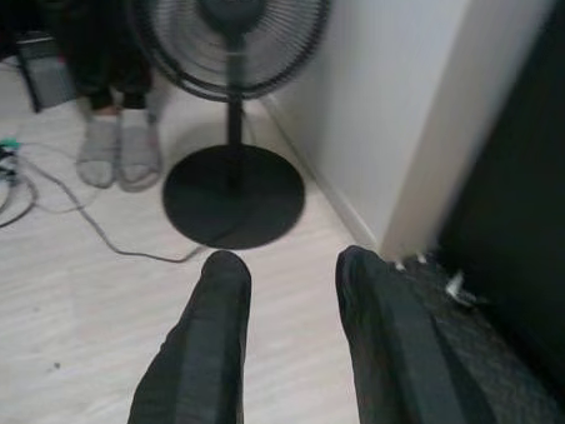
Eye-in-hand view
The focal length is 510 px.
<question>What depth does the camera see the point at (338,141) at? Measure in mm.</question>
<answer>1081</answer>
<question>i need the depth for the point at (99,63)
Measure in mm.</question>
<answer>1137</answer>
<question>Compute the depth of the point at (141,280) in camera coordinates. Measure in mm.</question>
<answer>1009</answer>
<question>What's the camera's distance to the point at (139,260)? Measure in mm.</question>
<answer>1039</answer>
